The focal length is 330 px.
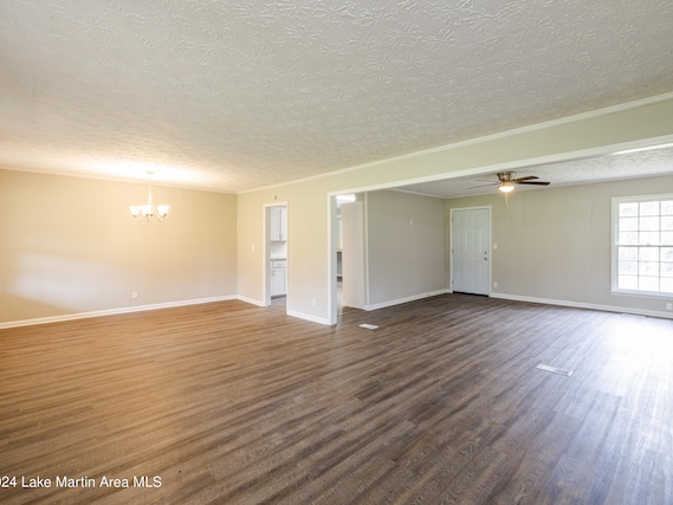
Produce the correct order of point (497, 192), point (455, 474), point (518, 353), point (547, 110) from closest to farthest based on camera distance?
point (455, 474) → point (547, 110) → point (518, 353) → point (497, 192)

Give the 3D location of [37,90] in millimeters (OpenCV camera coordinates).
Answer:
(-2231, -1215, 2557)

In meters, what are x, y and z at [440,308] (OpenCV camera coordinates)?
(2.20, 1.16, 6.70)

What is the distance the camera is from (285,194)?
21.3 feet

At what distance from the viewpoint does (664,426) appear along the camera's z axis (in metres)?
2.42

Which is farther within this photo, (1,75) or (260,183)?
(260,183)

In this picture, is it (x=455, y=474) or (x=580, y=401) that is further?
(x=580, y=401)

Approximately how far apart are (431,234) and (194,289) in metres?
5.72

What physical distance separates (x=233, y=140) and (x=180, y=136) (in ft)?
1.77

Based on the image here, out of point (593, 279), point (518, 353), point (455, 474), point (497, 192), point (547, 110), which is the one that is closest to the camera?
point (455, 474)

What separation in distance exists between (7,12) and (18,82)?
0.97 m

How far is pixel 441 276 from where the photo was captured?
27.7 ft

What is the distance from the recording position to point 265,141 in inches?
147

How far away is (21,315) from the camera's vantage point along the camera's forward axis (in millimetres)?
5625

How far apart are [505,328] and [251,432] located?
14.0 feet

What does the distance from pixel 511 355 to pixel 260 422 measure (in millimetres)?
3081

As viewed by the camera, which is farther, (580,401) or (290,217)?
(290,217)

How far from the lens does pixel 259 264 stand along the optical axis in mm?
7325

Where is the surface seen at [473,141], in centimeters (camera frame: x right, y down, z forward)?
(151, -122, 348)

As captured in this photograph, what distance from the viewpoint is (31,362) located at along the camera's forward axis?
399 centimetres

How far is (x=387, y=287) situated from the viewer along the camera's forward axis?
6975 mm

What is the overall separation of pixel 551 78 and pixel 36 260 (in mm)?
7527

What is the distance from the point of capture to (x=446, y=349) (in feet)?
13.9
